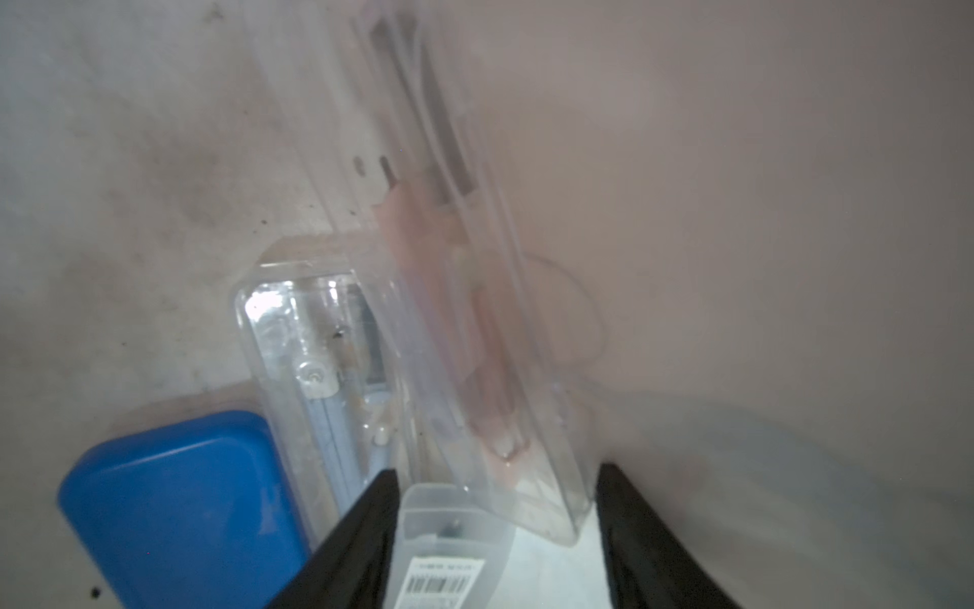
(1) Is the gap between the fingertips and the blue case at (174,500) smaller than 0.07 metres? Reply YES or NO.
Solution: NO
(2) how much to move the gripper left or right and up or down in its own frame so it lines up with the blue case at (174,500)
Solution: left 0.113 metres, down 0.026 metres
